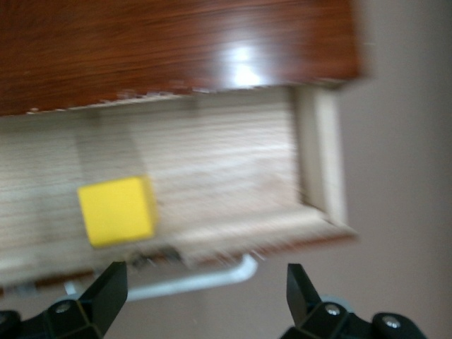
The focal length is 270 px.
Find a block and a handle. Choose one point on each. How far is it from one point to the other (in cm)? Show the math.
Block: at (116, 210), depth ≈ 20.7 cm
Handle: at (198, 280), depth ≈ 34.9 cm
Offset in the image plane ≈ 12.0 cm
Depth offset = 34.9 - 20.7 = 14.2 cm
Distance = √(offset in the image plane² + depth offset²) = √(12.0² + 14.2²) = 18.6 cm
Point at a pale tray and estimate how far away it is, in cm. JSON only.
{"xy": [234, 170], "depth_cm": 28.1}
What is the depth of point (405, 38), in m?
0.37
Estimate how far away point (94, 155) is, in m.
0.26
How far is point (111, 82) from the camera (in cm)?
18.0
